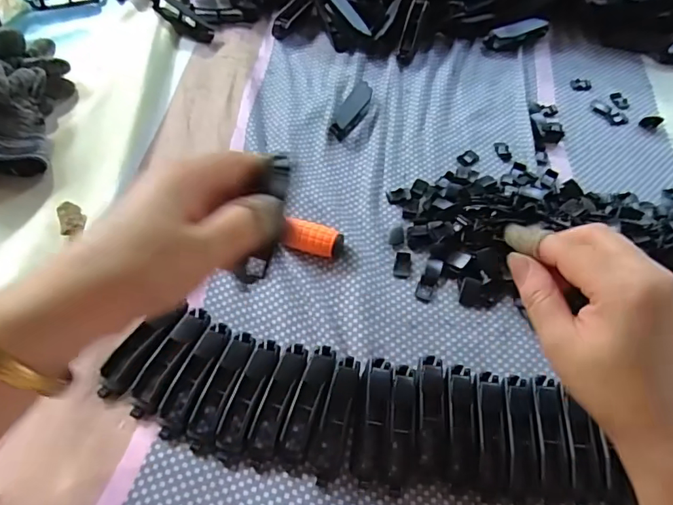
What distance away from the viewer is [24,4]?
0.54 meters

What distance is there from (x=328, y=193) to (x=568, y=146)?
9.38 inches

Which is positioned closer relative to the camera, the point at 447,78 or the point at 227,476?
the point at 227,476

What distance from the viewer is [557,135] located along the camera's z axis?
46.5 cm

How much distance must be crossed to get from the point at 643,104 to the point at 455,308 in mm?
337

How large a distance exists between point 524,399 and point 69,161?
1.312 feet

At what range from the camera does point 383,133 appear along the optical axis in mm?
458

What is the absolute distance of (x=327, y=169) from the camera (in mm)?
426

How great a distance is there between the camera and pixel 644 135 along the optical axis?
47.8 centimetres

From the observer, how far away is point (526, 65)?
1.746ft

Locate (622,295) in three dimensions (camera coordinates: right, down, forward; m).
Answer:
(0.132, 0.020, 0.219)

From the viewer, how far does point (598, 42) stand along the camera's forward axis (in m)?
0.56

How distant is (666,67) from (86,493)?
67.1 cm

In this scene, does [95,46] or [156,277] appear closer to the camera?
[156,277]

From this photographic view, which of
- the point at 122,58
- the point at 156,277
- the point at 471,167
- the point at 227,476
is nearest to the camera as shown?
the point at 156,277

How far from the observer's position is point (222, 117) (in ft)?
1.50

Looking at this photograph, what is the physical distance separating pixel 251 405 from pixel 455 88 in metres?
0.38

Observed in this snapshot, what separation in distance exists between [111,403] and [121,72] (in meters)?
0.33

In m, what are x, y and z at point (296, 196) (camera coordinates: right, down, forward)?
(-0.032, -0.045, 0.399)

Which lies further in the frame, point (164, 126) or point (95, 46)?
point (95, 46)

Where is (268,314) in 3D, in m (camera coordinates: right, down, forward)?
(-0.047, 0.044, 0.344)

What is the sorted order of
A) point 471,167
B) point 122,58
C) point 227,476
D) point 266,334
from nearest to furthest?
point 227,476
point 266,334
point 471,167
point 122,58

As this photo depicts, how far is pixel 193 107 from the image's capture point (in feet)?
1.53
